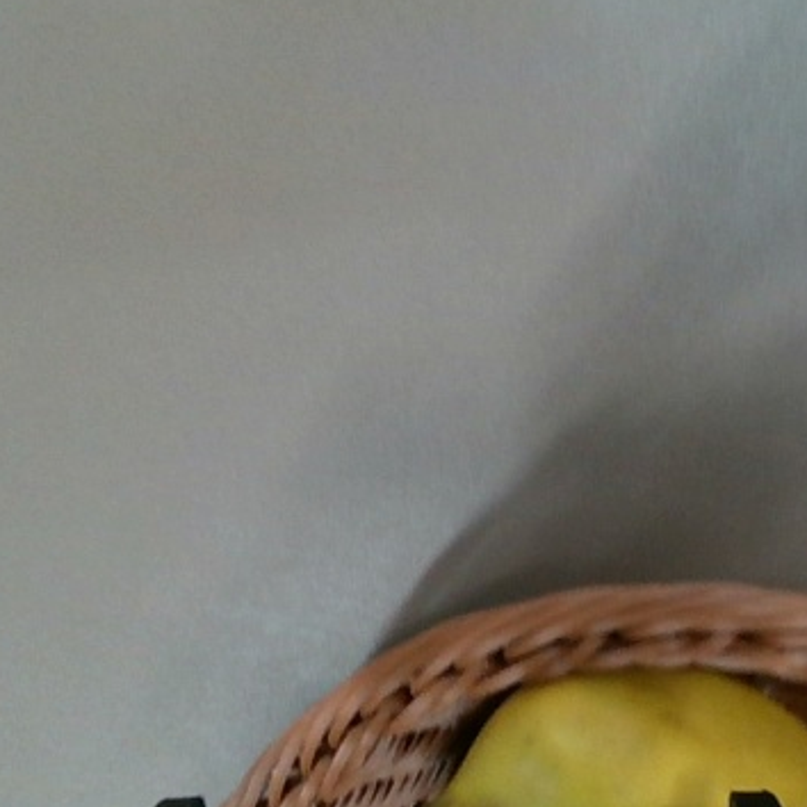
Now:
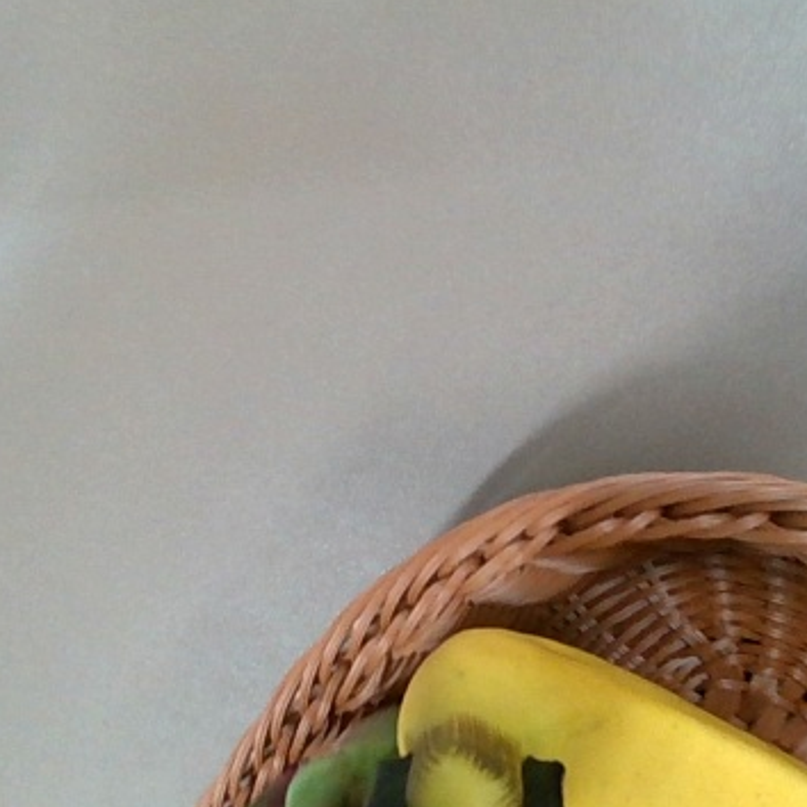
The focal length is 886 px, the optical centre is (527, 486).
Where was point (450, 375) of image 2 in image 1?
[368, 460]
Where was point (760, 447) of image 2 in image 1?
[726, 519]
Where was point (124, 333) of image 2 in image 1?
[5, 439]
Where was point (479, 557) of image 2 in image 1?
[397, 694]
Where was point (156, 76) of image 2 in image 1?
[6, 150]
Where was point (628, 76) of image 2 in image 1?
[534, 107]
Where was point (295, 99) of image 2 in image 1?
[162, 164]
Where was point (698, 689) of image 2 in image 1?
hidden
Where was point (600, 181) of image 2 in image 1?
[515, 230]
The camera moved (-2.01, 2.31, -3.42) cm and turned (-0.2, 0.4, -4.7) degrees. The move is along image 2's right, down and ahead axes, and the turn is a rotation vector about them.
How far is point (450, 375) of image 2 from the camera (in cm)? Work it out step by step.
Match in image 1: (368, 460)
Lens distortion: small
Corrected for the turn = (368, 460) rotated by (0.2, -0.4, 4.7) degrees = (364, 444)
Disparity in x = 364 - 450 = -86 px
Pixels from centre = 364 - 527 = -163 px
Depth = (focal length · move right - pixels from centre · move ahead) / disparity = (886 · (-2.01) - (-163) · (-3.42)) / (-86) = (-1780.86 - 557.46) / (-86) = -2338.32 / (-86) = 27.2 cm
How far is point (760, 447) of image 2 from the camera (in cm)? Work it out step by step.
Match in image 1: (726, 519)
Lens distortion: small
Corrected for the turn = (726, 519) rotated by (0.2, -0.4, 4.7) degrees = (716, 532)
Disparity in y = 532 - 447 = 85 px
Pixels from centre = 532 - 486 = 46 px
Depth = (focal length · move down - pixels from centre · move ahead) / disparity = (886 · 2.31 - 46 · (-3.42)) / 85 = (2046.66 - (-157.32)) / 85 = 2203.98 / 85 = 25.9 cm
